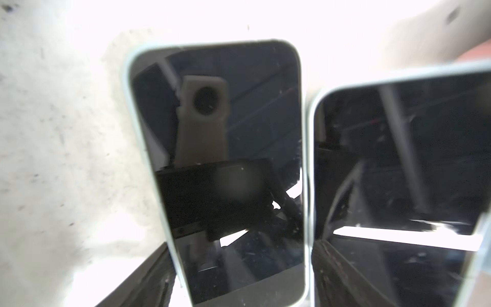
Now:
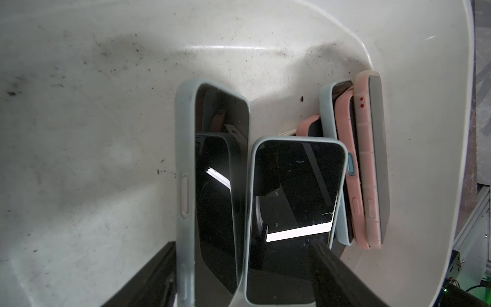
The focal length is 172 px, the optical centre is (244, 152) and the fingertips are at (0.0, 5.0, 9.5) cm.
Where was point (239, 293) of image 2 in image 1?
[304, 301]
